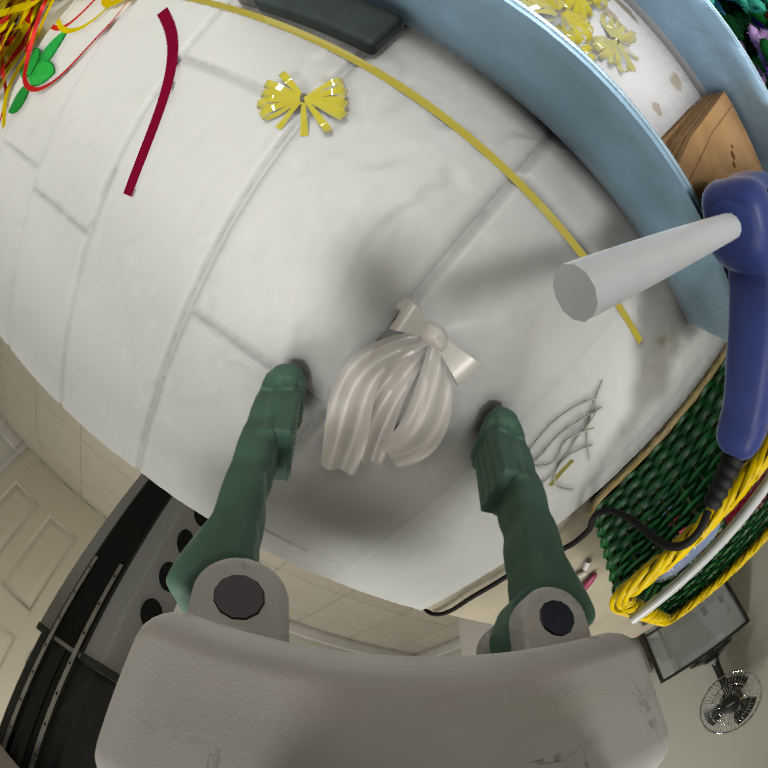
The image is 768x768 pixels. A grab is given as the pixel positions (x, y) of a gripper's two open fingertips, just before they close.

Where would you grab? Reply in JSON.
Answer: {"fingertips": [[307, 376], [470, 418]]}

